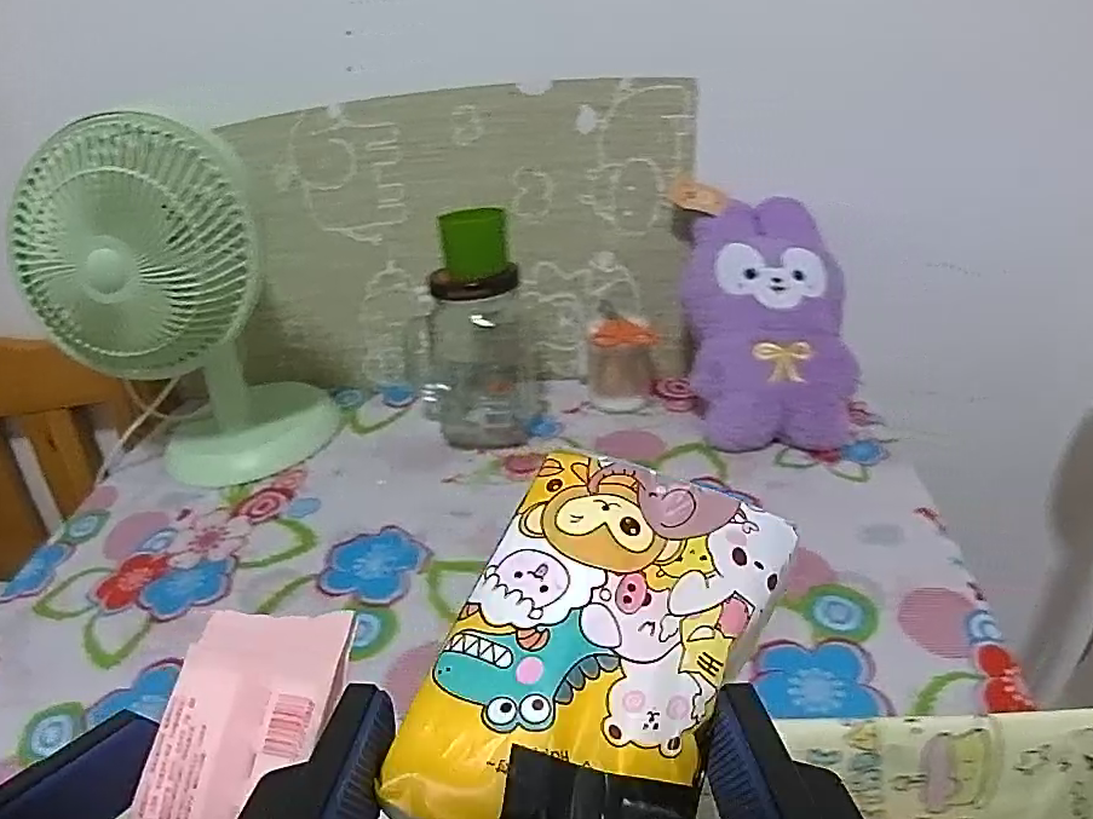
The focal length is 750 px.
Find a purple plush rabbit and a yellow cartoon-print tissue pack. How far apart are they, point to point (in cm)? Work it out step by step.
Purple plush rabbit: pixel (774, 338), depth ≈ 54.2 cm
Yellow cartoon-print tissue pack: pixel (603, 640), depth ≈ 11.6 cm
Difference across the image ≈ 22.5 cm
Depth difference = 54.2 - 11.6 = 42.6 cm
Straight-line distance = sqrt(difference across the image^2 + depth difference^2) = sqrt(22.5^2 + 42.6^2) = 48.2 cm
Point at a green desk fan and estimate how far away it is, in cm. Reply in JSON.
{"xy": [144, 288], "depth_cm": 45.2}
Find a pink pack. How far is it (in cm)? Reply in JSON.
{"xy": [247, 713], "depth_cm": 13.4}
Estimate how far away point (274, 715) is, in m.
0.133
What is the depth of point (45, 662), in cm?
41.2
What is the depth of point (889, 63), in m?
0.515
